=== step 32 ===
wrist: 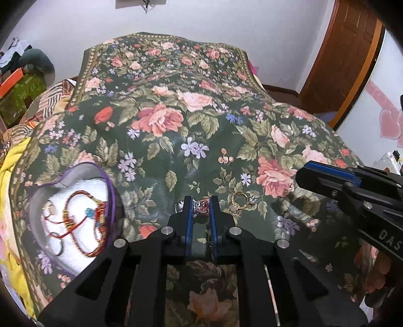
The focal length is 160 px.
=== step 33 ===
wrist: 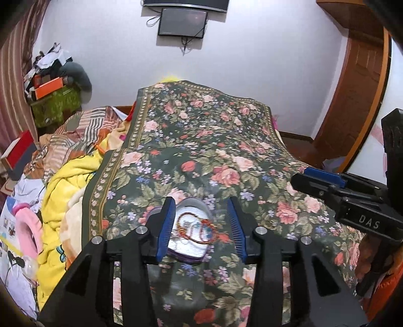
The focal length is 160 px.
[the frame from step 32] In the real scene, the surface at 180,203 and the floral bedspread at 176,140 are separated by 62 millimetres, point to point.
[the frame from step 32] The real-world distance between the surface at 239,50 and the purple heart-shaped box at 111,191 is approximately 815 millimetres.
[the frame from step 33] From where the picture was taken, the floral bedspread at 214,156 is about 342 millimetres away.
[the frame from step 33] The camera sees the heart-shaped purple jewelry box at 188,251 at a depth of 175 millimetres.
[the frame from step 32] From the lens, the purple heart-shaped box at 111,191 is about 107 millimetres away.
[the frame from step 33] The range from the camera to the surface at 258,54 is 1179 millimetres.
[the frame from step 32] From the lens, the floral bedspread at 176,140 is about 156 millimetres away.
